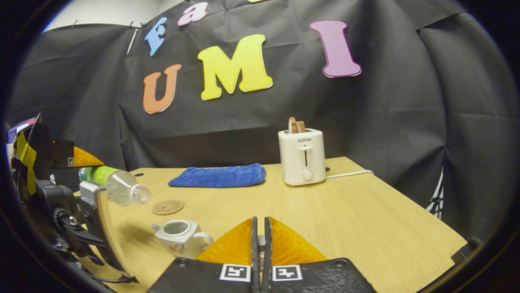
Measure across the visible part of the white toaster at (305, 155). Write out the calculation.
Physical size ≈ 12.1 cm
Edges: (280, 158), (324, 154)
Size in the image = √((324 − 280)² + (158 − 154)²) = 44 px
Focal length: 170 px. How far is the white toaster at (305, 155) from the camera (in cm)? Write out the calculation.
Depth = focal length × physical size / size in the image = 170 × 12.1 / 44 = 46.8 cm
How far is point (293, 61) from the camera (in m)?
0.631
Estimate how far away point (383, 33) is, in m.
0.462
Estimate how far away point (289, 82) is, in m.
0.647
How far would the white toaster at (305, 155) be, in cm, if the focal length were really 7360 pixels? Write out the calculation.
Depth = focal length × physical size / size in the image = 7360 × 12.1 / 44 = 2024.0 cm
